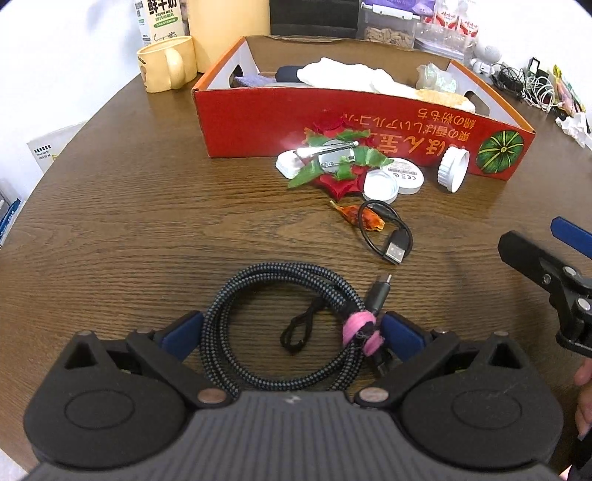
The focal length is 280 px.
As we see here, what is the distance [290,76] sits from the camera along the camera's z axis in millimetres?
283

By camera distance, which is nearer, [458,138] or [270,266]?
[270,266]

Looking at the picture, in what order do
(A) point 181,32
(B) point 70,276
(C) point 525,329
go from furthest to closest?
(A) point 181,32
(B) point 70,276
(C) point 525,329

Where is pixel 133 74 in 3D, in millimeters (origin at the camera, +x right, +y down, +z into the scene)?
(-453, -487, 568)

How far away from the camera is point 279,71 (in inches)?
11.60

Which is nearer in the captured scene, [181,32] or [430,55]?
[430,55]

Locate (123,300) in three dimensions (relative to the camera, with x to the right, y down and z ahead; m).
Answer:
(-0.117, 0.036, 0.160)

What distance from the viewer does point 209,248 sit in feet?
0.605

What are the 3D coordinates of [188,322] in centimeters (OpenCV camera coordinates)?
(-4.9, 3.5, 12.0)

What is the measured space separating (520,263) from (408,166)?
0.138m

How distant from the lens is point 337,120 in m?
0.203

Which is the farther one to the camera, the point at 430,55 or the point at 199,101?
the point at 430,55

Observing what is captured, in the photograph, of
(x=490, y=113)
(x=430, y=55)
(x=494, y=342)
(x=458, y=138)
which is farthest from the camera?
(x=430, y=55)

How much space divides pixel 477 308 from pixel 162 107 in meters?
0.425

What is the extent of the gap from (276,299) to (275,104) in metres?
0.143

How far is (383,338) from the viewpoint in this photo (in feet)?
0.418

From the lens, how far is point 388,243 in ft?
0.587

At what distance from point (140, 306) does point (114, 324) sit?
2.3cm

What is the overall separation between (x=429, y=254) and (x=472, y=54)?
660 mm

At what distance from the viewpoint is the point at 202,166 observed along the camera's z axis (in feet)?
0.775

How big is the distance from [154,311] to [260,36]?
38.0cm

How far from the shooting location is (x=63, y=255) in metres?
0.181

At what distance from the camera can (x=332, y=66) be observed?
254 millimetres
